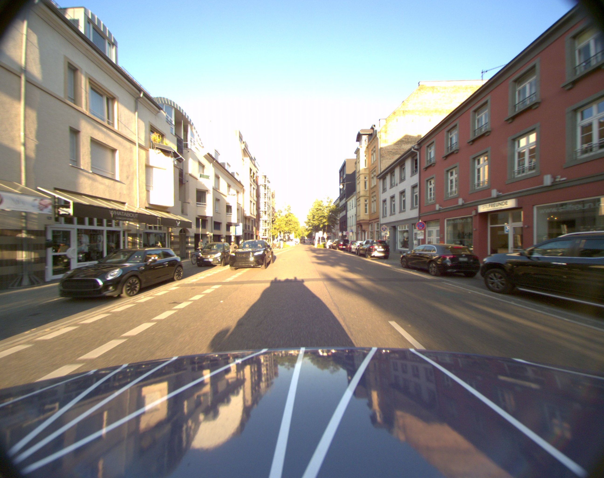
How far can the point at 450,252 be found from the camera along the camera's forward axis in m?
9.05

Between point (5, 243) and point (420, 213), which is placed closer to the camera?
point (5, 243)

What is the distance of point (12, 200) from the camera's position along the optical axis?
246 inches

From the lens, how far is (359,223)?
108 ft

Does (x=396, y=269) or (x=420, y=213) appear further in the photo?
(x=420, y=213)

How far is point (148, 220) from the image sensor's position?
11.6 meters

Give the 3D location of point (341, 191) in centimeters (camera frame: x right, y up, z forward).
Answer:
(998, 1290, 5550)

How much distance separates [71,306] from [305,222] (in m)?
60.9

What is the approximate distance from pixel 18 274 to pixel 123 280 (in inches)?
187

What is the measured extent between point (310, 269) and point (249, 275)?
322 cm

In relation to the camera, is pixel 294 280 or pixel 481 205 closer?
pixel 294 280

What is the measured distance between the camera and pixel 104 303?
6.22 meters

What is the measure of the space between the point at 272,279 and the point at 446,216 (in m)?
13.2

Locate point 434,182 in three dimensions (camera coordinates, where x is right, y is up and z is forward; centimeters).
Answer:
(1031, 465, 1669)

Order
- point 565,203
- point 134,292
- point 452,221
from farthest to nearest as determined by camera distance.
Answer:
point 452,221 → point 565,203 → point 134,292

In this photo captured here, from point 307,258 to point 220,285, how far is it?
35.1 feet

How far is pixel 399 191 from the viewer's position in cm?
2214

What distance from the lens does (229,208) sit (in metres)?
29.7

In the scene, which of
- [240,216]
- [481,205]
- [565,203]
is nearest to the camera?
[565,203]

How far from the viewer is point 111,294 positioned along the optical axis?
19.1 feet

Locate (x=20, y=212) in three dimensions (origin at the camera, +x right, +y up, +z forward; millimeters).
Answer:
(-8554, 882, 6428)

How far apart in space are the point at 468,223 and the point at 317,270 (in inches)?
433

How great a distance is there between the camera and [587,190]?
7.48 metres
